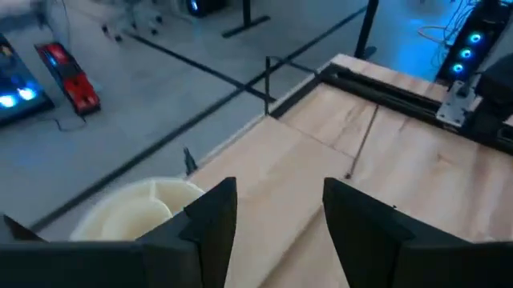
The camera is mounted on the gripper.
<question>Work out whether, in its camera frame, the gripper shifts up or down to point straight at the bowl at column 131, row 210.</question>
<answer>down</answer>
<question>What's the distance from the claw tips to the plank at column 280, row 160 (centimeters)?</question>
<answer>approximately 39.4 centimeters</answer>
<question>You're trying to reach the bowl at column 131, row 210. Move left or right?</question>
<answer>left</answer>
<question>How far back from the lens is the bowl at column 131, row 210 (centimeters)?</question>
<answer>approximately 30.7 centimeters</answer>
